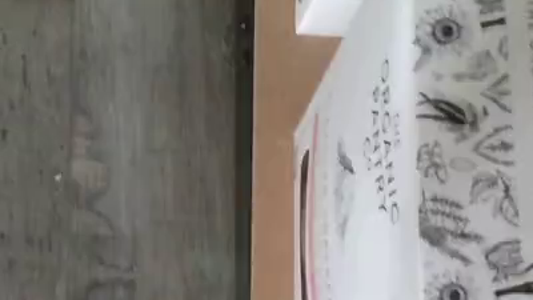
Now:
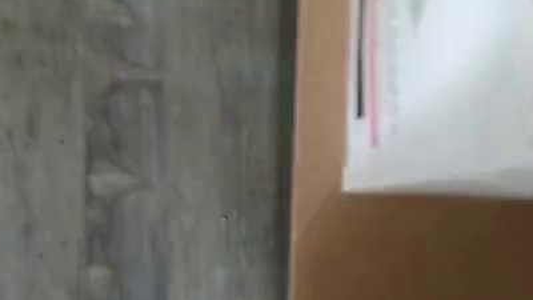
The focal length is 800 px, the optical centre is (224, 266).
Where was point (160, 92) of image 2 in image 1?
[133, 289]
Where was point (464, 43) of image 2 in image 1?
[375, 256]
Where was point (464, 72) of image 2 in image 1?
[377, 277]
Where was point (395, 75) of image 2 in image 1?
[329, 277]
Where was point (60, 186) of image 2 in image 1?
out of view
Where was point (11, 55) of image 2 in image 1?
[3, 260]
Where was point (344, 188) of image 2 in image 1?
out of view
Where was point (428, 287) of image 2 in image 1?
out of view
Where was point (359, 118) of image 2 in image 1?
out of view
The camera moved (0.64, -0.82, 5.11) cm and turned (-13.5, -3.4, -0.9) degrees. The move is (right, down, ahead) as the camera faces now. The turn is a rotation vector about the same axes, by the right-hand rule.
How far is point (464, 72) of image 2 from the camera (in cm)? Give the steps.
In image 1: (377, 277)
Lens distortion: small
Without the rotation = (377, 277) rotated by (13.5, 3.4, 0.9) degrees = (433, 87)
Parallax in x = 433 − 464 = -31 px
Pixels from centre = 433 − 224 = 209 px
Depth = (focal length × move right − pixels from centre × move ahead) / parallax = (800 × 0.64 − 209 × 5.11) / (-31) = (512 − 1067.99) / (-31) = -555.99 / (-31) = 17.9 cm
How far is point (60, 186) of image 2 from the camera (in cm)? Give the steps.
In image 1: out of view, so can't triangulate
Depth by eye ≈ 39.1 cm
